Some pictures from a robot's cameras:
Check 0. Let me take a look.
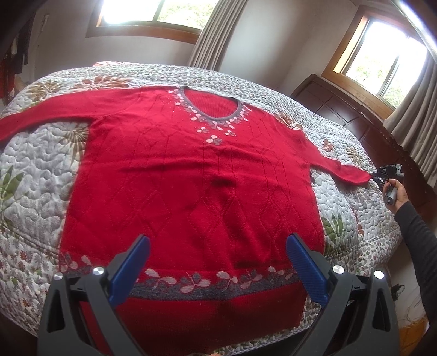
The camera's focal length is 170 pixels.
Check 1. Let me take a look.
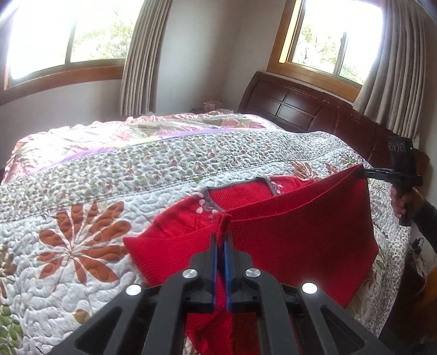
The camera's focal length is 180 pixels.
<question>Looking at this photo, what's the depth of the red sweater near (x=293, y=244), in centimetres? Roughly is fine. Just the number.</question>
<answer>16</answer>
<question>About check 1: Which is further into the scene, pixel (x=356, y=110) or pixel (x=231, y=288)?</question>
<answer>pixel (x=356, y=110)</answer>
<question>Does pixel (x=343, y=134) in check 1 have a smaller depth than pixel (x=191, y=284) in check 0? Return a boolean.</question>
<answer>False</answer>
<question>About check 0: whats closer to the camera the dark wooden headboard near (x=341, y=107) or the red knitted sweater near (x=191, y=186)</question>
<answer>red knitted sweater</answer>
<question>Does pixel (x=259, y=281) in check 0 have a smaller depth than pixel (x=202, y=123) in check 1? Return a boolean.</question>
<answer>True</answer>
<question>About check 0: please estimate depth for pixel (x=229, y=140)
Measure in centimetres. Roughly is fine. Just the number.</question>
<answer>31</answer>
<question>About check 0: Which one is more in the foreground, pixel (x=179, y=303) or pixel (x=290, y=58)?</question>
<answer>pixel (x=179, y=303)</answer>
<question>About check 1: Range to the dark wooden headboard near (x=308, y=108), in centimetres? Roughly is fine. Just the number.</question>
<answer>134</answer>
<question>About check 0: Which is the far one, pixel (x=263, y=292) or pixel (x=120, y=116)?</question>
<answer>pixel (x=120, y=116)</answer>
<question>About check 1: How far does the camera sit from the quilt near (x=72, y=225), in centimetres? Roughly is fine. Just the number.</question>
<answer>21</answer>
